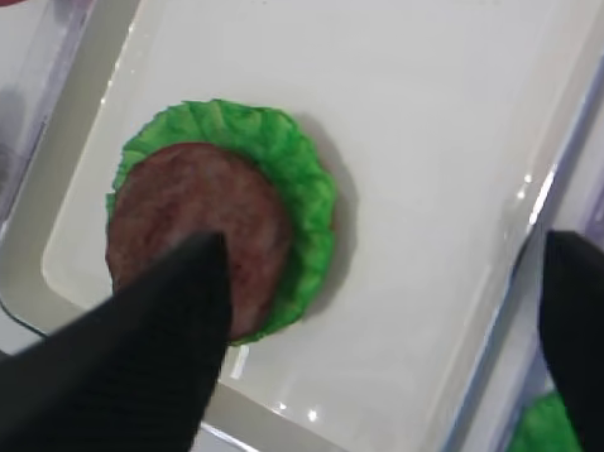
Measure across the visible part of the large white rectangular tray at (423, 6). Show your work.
Actual size ≈ 23.9 cm
Edge pixels: (133, 22), (544, 190)
Size in pixels = sqrt((544 - 133)^2 + (190 - 22)^2) = 444 px
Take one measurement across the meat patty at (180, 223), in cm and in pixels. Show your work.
Actual size ≈ 8.3 cm
Edge pixels: (117, 197), (283, 267)
Size in pixels = sqrt((283 - 117)^2 + (267 - 197)^2) = 180 px
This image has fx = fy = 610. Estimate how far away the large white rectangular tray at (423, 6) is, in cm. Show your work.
Depth = focal length * actual size / size in pixels = 610 * 23.9 / 444 = 32.8 cm
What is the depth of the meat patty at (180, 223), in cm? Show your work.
Depth = focal length * actual size / size in pixels = 610 * 8.3 / 180 = 28.1 cm
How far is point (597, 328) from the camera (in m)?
0.10
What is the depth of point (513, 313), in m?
0.29
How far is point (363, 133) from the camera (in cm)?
30.9
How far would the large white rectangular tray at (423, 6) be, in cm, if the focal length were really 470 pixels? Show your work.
Depth = focal length * actual size / size in pixels = 470 * 23.9 / 444 = 25.3 cm
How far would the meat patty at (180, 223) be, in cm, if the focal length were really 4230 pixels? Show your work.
Depth = focal length * actual size / size in pixels = 4230 * 8.3 / 180 = 195.1 cm
